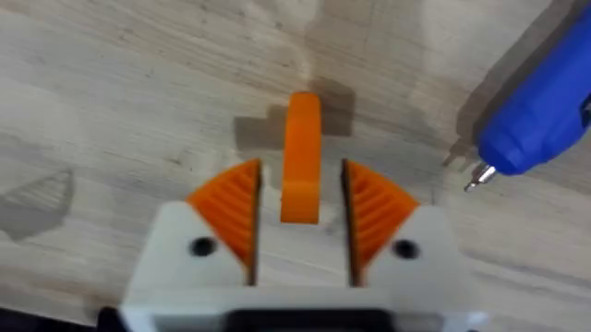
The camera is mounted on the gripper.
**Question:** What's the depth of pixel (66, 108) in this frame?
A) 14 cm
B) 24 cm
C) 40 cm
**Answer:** B

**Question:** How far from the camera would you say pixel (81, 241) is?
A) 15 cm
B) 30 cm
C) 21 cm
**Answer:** B

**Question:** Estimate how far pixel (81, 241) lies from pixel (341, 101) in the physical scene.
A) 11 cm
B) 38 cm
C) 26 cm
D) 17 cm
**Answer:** C

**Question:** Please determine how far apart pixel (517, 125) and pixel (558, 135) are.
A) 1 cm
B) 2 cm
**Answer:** B

